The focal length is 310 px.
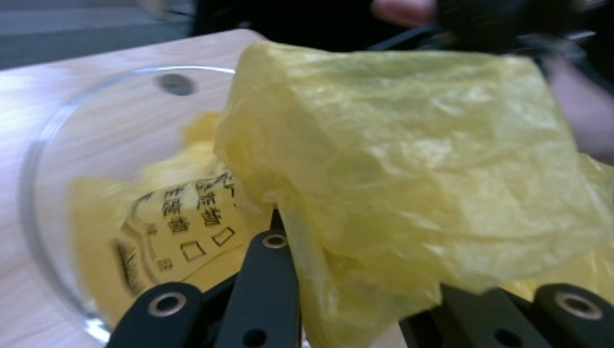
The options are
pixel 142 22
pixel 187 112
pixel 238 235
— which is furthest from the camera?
pixel 142 22

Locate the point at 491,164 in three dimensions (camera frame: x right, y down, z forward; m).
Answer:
(0.041, -0.002, 0.069)

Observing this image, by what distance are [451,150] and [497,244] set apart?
0.070 ft

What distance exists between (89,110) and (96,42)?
4.580 ft

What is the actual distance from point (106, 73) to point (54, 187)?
0.176 m

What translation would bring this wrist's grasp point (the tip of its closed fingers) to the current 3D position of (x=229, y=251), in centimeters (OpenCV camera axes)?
(-4.3, 2.7, 2.1)

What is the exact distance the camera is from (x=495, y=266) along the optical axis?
62 millimetres

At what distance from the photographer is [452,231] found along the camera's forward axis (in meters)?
0.063

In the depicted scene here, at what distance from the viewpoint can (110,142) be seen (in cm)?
30.7

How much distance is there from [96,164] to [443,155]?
0.310m

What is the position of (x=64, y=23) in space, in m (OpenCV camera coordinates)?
(-1.086, -0.673, 1.402)

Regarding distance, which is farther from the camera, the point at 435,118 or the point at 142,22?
the point at 142,22

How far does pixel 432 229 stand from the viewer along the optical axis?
6.4 centimetres

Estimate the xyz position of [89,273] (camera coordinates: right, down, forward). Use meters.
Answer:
(-0.157, 0.072, 0.225)

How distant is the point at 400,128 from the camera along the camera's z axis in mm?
70

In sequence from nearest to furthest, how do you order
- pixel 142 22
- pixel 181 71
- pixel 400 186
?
1. pixel 400 186
2. pixel 181 71
3. pixel 142 22

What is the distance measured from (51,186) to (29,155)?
0.124 feet

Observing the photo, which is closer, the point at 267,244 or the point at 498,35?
the point at 267,244

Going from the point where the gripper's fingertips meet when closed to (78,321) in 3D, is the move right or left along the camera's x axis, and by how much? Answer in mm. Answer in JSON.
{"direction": "left", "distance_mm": 161}

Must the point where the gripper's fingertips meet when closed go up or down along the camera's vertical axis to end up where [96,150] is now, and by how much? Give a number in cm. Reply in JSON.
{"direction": "up", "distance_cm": 2.9}

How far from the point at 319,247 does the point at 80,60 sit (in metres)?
0.427

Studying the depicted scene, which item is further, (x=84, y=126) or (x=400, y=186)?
(x=84, y=126)

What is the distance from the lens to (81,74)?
352 mm

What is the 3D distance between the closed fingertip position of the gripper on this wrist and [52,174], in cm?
27.0

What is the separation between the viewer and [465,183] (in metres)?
0.067

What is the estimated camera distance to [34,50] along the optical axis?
4.019 feet

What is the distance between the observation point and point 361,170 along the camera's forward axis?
6.8 cm
